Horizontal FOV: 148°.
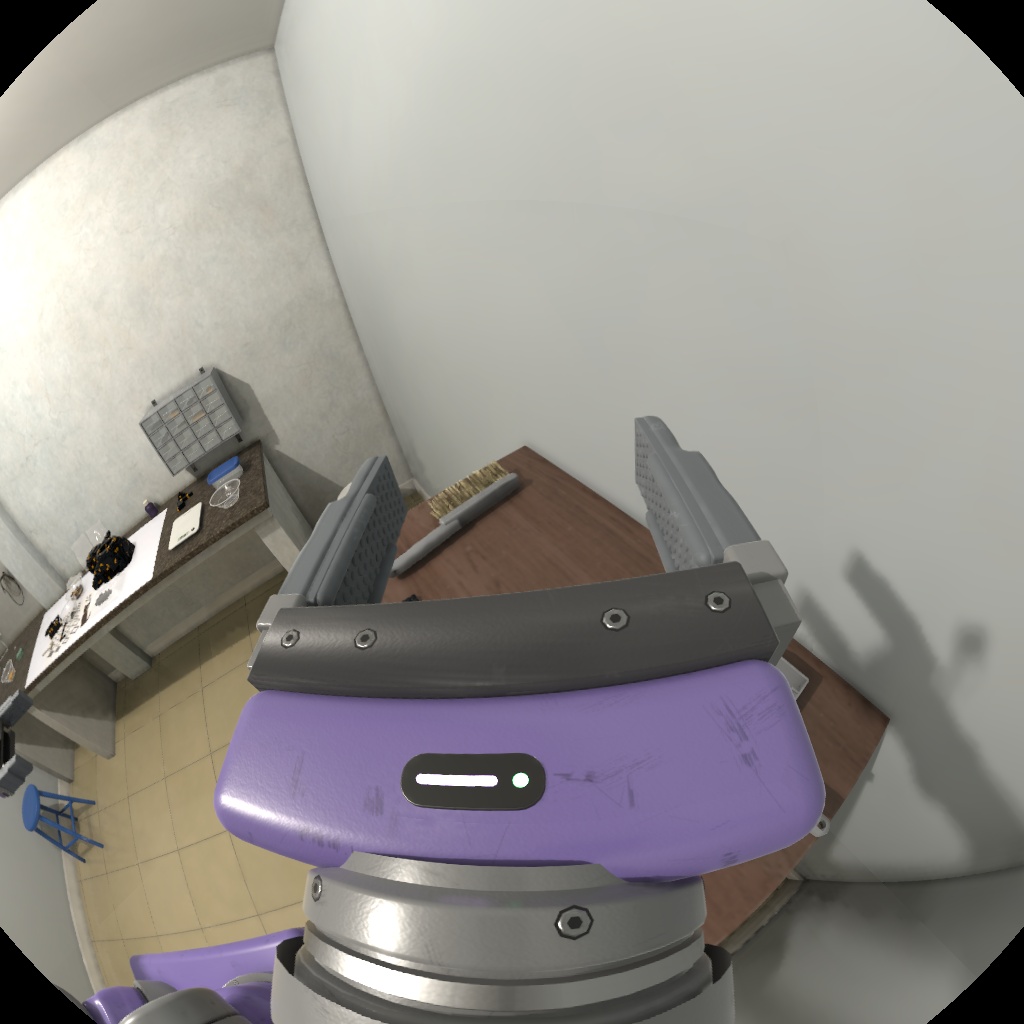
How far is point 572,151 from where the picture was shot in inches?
12.00

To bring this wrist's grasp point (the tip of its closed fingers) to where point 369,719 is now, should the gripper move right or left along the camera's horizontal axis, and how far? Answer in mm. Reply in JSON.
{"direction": "left", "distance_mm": 22}

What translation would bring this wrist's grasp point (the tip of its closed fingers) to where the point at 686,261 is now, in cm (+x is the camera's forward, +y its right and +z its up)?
(14.6, 16.5, 21.9)

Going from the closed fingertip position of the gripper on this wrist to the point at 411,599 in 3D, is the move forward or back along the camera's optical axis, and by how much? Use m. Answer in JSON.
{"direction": "forward", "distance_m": 0.414}

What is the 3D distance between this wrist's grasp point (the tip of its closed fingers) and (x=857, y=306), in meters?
0.29

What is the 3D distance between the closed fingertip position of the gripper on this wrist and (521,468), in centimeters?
60.8

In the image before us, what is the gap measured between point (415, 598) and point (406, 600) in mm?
14

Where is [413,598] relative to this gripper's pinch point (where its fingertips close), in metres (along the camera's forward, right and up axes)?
(0.414, -0.146, -0.146)

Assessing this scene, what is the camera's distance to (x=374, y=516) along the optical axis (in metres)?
0.13

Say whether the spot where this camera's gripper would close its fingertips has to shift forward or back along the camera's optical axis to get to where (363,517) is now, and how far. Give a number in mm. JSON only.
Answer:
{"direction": "back", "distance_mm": 33}

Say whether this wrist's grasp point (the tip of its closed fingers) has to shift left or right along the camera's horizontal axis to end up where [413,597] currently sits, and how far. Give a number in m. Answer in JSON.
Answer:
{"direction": "left", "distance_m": 0.146}

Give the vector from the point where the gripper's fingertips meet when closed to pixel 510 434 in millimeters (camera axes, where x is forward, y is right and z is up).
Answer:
(696, -4, 150)

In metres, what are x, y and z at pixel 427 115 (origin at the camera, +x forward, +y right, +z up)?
(0.416, -0.142, 0.664)

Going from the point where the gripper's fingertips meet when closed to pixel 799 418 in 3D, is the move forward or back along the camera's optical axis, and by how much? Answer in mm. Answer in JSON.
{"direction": "forward", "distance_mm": 137}

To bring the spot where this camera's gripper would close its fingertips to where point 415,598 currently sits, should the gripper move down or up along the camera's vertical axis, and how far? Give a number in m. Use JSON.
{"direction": "down", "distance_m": 0.146}

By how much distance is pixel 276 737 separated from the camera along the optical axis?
0.161 feet

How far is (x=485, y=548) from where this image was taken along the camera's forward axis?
0.62 metres

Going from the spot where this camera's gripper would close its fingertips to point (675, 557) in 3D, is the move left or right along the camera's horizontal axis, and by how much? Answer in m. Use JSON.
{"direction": "right", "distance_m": 0.048}
